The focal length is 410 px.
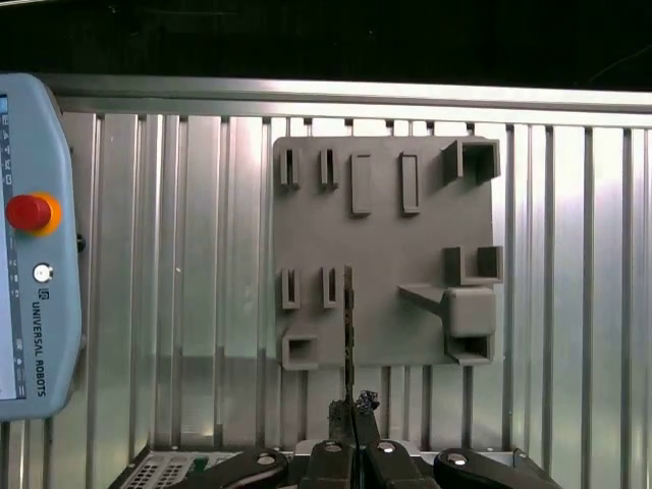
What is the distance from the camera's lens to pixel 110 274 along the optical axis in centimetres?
37.9

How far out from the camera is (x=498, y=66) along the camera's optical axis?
1.19m

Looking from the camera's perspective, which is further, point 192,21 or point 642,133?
point 192,21

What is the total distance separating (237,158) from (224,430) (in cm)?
25.8

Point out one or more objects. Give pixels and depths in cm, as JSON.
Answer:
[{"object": "grey fixture tray", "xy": [387, 256], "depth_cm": 38.0}]

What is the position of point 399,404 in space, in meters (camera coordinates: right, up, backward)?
(0.072, -0.149, -0.386)

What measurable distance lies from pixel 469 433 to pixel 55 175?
0.44 meters

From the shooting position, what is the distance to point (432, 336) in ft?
1.25

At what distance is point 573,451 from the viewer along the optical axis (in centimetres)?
39.0

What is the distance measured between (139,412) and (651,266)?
1.699 ft

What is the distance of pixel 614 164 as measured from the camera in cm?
39.6

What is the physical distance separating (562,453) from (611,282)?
0.572 ft

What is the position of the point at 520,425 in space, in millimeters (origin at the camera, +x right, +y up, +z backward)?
(190, -171, -389)

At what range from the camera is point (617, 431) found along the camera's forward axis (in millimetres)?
391

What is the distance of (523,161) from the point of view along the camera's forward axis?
394mm

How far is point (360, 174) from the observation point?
0.37m

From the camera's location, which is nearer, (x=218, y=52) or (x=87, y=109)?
(x=87, y=109)

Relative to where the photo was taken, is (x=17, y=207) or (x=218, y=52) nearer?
(x=17, y=207)
